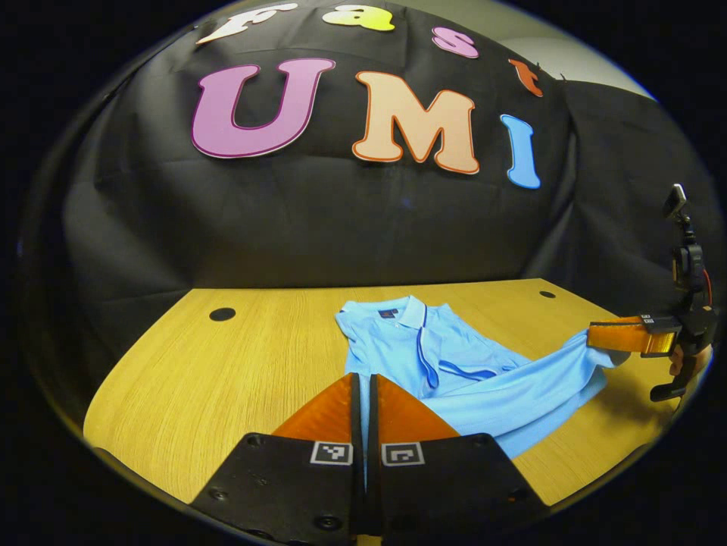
In the depth comparison of the spot at (251,344) and the table seen at (203,379), the closer one is the table seen at (203,379).
Going straight from the table seen at (203,379) to the blue shirt seen at (460,371) covers thirteen inches.
Between the blue shirt seen at (460,371) and the spot at (436,185), the lens is nearest to the blue shirt seen at (460,371).
Measured from the camera, the spot at (544,149) is twenty-one inches away.
From the camera's viewpoint, the farther of the spot at (294,372) and the spot at (342,444) is the spot at (294,372).
